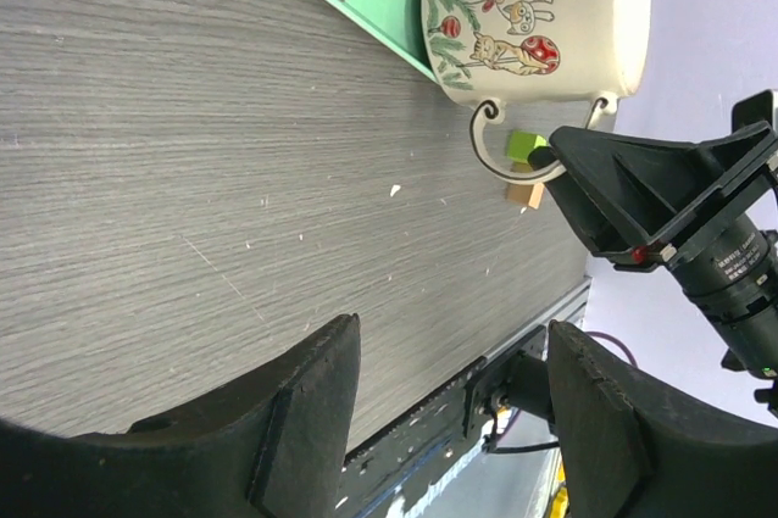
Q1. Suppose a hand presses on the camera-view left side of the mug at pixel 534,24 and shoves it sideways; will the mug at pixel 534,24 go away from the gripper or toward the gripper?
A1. Away from the gripper.

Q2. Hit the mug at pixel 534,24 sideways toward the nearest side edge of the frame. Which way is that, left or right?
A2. Right.

